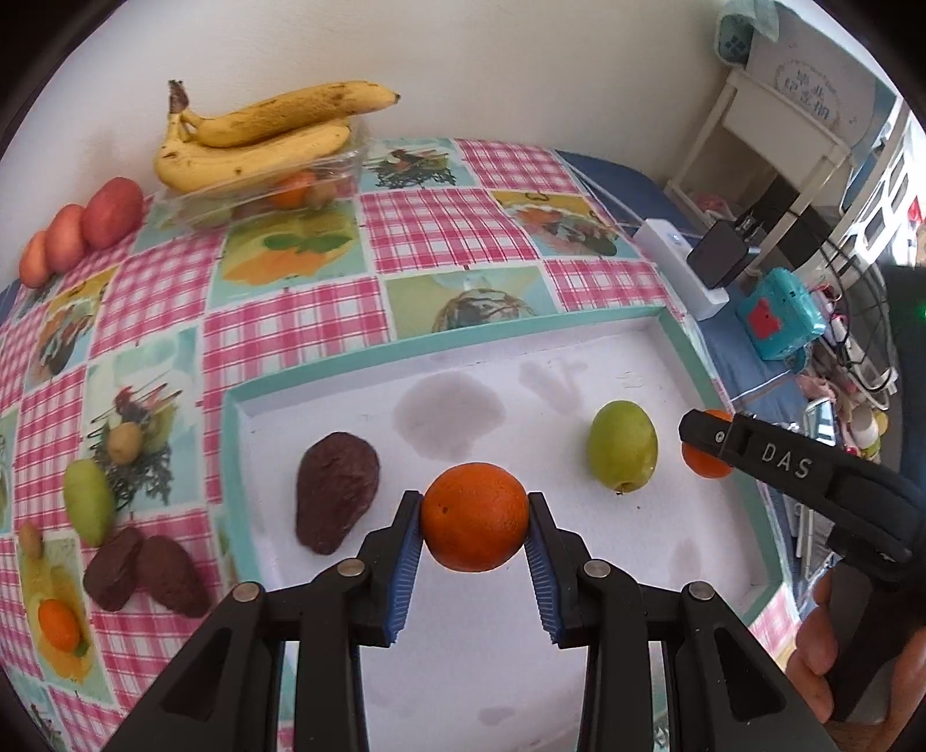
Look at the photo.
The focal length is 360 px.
> Which would be the incorrect pick if the instruction was 'take the one on the left in this view', the dark wrinkled fruit at [339, 471] or the green fruit at [622, 448]?
the green fruit
> Which direction, right or left from the camera's perspective, does the dark wrinkled fruit at [339, 471] travel if someone pushes it directly toward the green fruit at [622, 448]?
right
> A laser rangefinder at the camera fires one pulse that strikes both the small orange at [474, 510] and the green fruit at [622, 448]. Does the reflection off the small orange at [474, 510] come back earlier?
yes
